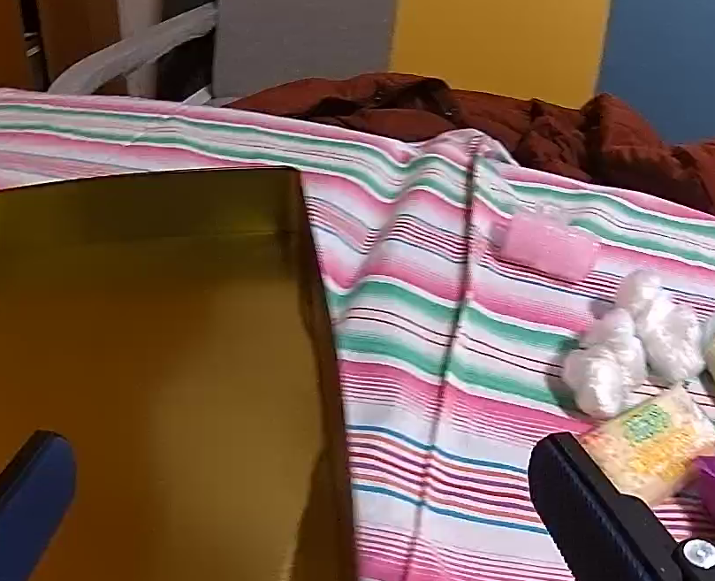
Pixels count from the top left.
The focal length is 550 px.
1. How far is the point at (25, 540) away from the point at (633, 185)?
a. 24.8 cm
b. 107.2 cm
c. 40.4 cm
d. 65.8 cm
d.
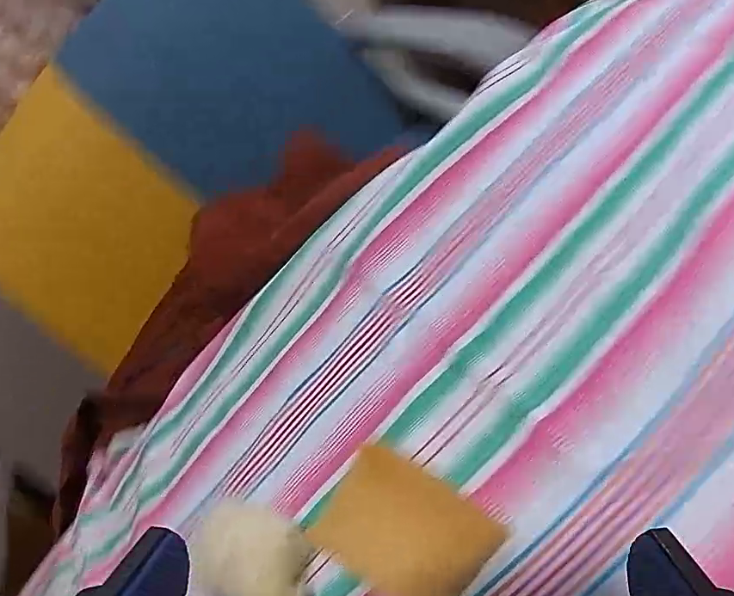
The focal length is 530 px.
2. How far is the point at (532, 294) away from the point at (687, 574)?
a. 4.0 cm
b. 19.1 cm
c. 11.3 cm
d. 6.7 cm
b.
